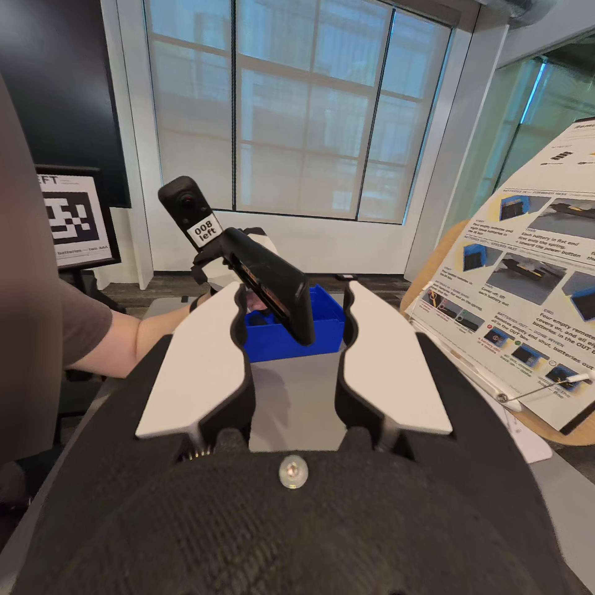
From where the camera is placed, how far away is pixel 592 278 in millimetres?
301

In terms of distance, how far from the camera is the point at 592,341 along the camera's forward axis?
0.937 ft

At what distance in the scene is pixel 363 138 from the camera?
2.90m

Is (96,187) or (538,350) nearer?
(538,350)

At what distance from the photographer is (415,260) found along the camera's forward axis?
11.452 feet

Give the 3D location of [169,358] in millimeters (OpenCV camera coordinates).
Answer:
(-42, 20, 82)

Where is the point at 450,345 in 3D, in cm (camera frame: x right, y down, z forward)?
(25.9, 8.2, 42.2)

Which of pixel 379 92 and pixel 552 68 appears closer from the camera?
pixel 379 92

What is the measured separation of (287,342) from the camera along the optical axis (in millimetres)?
551

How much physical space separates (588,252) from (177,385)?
473mm

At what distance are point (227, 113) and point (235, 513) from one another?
3.14 meters

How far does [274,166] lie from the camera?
9.146ft

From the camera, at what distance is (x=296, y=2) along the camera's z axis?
2272mm

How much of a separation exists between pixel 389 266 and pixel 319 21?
8.988 feet

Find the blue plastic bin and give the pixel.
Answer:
[289,338]

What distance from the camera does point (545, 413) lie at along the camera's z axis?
11.70 inches

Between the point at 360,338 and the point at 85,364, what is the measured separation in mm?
469

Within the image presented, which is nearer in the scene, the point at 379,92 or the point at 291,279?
the point at 291,279
